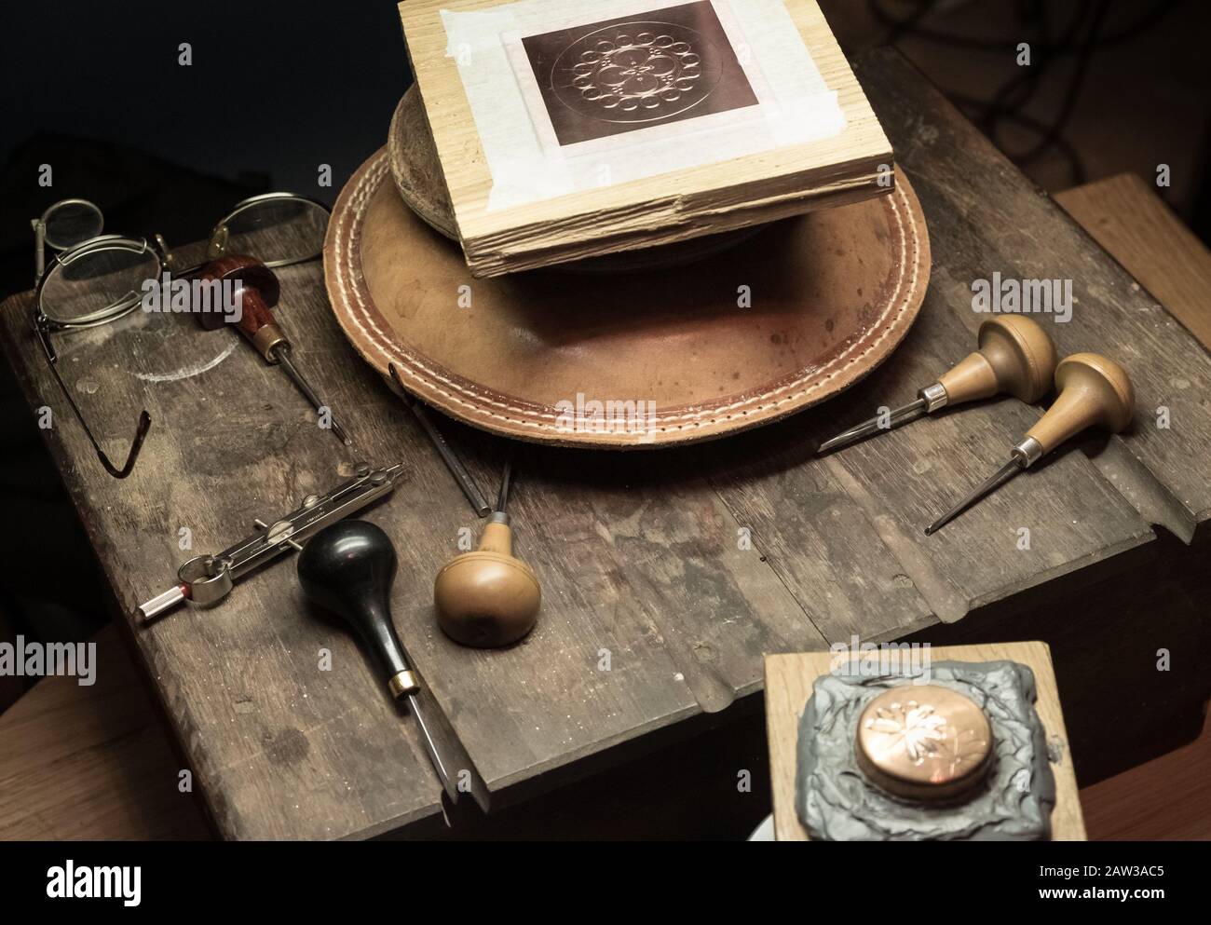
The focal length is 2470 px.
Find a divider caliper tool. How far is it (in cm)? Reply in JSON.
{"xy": [270, 541], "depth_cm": 92.4}
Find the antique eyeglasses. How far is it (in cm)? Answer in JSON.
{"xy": [138, 261], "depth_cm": 102.7}
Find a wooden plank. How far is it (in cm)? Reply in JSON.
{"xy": [814, 666], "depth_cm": 80.5}
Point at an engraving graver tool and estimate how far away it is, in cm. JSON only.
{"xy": [366, 610], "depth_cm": 89.4}
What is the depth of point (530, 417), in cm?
92.9
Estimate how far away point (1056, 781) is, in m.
0.778
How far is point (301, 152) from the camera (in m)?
1.210
